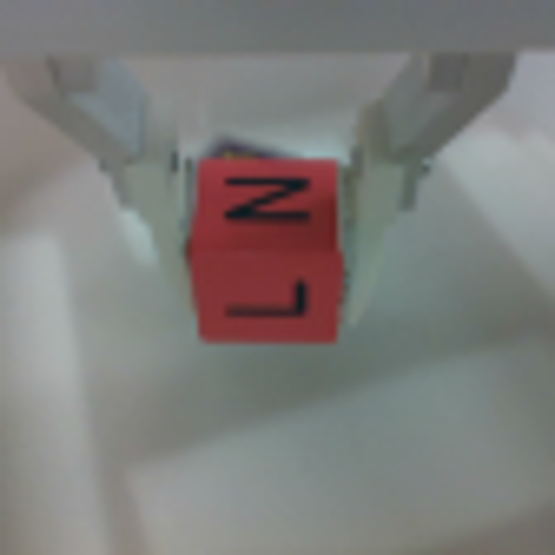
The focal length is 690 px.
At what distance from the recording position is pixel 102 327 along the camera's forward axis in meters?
0.23

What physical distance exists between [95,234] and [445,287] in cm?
12.9

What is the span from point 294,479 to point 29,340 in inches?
3.94

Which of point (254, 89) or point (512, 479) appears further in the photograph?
point (254, 89)

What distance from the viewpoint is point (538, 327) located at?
0.720 feet

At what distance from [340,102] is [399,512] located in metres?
0.17

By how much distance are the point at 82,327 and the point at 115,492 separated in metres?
0.06

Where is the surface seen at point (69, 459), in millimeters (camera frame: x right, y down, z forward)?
(-61, 51, 197)

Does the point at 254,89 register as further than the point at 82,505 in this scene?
Yes

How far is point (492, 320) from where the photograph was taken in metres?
0.22

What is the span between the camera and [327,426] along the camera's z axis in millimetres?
199

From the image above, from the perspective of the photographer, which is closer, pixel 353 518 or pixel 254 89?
pixel 353 518

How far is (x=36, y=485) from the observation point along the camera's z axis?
0.19 m

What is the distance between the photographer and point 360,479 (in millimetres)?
188

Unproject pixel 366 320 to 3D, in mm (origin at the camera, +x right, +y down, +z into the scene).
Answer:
(27, 14, 224)

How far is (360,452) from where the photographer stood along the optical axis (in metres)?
0.19

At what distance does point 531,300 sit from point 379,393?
62 mm

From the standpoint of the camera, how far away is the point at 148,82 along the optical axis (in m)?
0.28

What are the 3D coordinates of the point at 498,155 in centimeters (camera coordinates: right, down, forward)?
(8.6, -5.0, 28.1)

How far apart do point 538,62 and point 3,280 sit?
0.839 feet

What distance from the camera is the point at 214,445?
19.7cm
